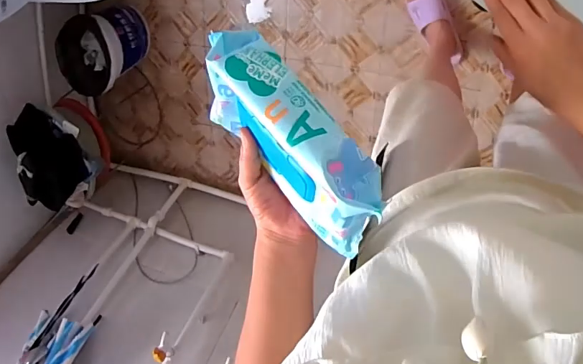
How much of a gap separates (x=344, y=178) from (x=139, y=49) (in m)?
1.341

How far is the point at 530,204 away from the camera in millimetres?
360

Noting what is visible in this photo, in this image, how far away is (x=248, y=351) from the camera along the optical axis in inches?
16.13

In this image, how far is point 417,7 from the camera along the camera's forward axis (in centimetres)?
102.7

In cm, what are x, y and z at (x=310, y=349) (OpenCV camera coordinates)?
(0.6, 10.2, 25.6)

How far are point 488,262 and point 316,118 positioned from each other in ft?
0.496

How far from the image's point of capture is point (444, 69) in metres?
0.967

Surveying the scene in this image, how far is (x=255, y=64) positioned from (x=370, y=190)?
126 mm

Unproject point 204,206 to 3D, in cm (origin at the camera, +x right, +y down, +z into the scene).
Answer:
(-33.6, 9.6, 166.8)

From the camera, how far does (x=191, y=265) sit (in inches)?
57.57

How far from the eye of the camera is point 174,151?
5.688ft

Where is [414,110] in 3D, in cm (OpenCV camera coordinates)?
(21.1, -12.3, 73.2)

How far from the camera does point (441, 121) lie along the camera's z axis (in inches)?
27.39

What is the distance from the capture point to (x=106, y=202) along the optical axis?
5.471 ft

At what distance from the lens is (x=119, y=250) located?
1502 millimetres
